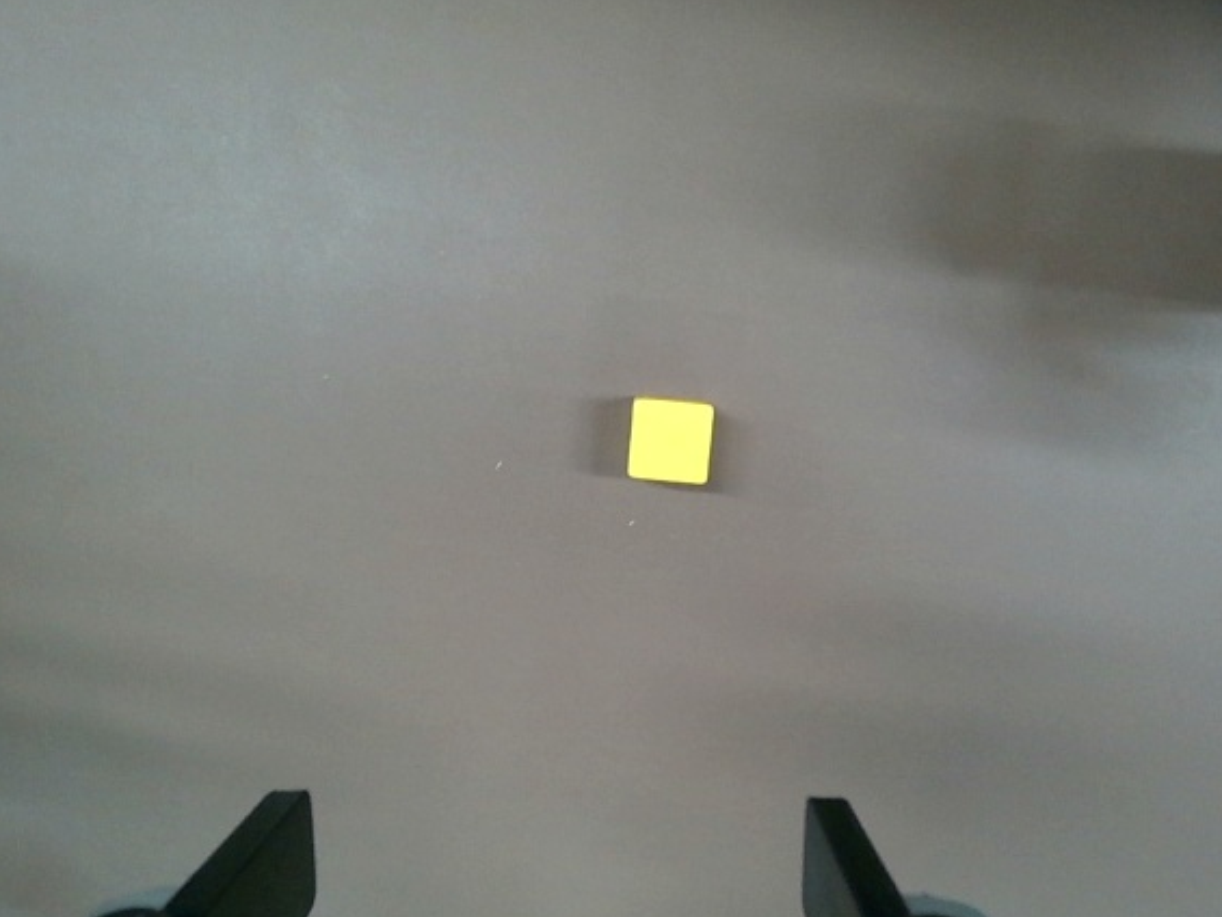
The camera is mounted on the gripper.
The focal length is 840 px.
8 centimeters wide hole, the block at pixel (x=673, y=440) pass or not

yep

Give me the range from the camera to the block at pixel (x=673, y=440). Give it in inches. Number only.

20.5

